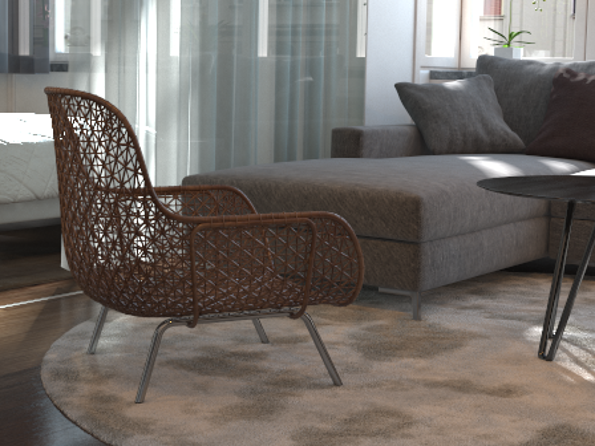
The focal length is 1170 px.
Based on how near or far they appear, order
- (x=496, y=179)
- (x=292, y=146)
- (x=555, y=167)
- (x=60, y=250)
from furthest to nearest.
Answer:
(x=292, y=146)
(x=555, y=167)
(x=60, y=250)
(x=496, y=179)

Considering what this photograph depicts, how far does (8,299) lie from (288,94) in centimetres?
169

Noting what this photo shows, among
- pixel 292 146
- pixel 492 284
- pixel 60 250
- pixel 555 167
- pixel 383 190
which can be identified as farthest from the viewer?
pixel 292 146

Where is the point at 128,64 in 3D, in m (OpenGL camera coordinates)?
(-0.60, 0.56, -4.15)

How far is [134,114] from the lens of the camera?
4.20m

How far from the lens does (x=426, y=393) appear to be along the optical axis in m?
2.80

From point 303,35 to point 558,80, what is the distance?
1149 mm

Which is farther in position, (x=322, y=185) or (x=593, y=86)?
(x=593, y=86)

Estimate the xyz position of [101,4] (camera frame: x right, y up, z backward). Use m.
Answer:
(-0.67, 0.75, -4.01)

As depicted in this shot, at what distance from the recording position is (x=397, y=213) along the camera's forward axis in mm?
3649

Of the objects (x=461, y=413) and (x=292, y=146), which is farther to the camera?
(x=292, y=146)

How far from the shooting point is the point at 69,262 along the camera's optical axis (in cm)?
283

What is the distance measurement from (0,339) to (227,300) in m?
0.94

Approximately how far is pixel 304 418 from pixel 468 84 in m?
3.02

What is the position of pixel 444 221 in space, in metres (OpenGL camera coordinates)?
(0.46, 0.01, -3.73)

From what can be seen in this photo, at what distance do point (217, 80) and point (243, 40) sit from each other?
9.1 inches

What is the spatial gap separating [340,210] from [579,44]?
2595 millimetres

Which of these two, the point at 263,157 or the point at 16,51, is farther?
the point at 263,157

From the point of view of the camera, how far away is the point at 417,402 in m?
2.73

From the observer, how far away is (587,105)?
5017mm

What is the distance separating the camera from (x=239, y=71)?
4.69m

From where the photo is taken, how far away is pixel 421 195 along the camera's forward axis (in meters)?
3.64

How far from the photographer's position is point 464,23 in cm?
621
